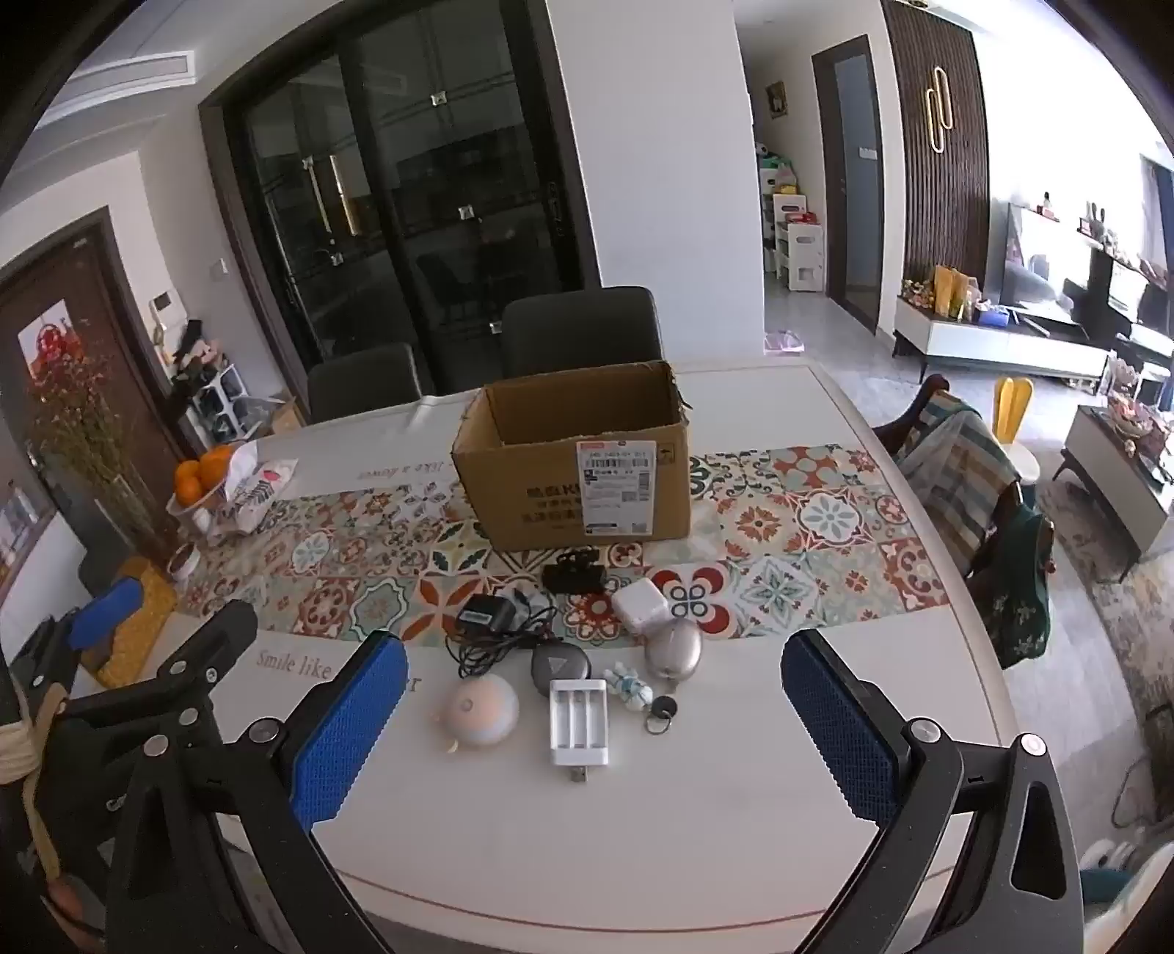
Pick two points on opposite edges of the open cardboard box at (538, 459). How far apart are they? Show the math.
Real size ≈ 23.2 cm
Edges: (456, 466), (687, 448)
Size in the image = √((687 - 456)² + (466 - 448)²) = 232 px
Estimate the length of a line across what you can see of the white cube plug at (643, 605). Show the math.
Real size ≈ 4.6 cm
Edges: (621, 621), (661, 593)
Size in the image = √((661 - 621)² + (621 - 593)²) = 49 px
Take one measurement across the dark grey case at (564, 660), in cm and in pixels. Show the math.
Real size ≈ 5.3 cm
Edges: (531, 677), (584, 651)
Size in the image = √((584 - 531)² + (677 - 651)²) = 59 px
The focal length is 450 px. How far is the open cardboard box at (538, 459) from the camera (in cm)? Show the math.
Depth = focal length · real size / size in the image = 450 · 23.2 / 232 = 45.0 cm
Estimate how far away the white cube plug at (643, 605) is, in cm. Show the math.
Depth = focal length · real size / size in the image = 450 · 4.6 / 49 = 42.2 cm
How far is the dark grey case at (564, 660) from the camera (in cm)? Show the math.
Depth = focal length · real size / size in the image = 450 · 5.3 / 59 = 40.4 cm
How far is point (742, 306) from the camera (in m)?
1.520
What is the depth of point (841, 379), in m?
2.102
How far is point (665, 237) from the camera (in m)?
1.369
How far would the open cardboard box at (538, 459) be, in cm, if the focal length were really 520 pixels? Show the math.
Depth = focal length · real size / size in the image = 520 · 23.2 / 232 = 52.0 cm
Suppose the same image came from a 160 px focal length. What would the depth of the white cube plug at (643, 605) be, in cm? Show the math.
Depth = focal length · real size / size in the image = 160 · 4.6 / 49 = 15.0 cm
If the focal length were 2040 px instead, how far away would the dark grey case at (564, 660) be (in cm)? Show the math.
Depth = focal length · real size / size in the image = 2040 · 5.3 / 59 = 183.3 cm
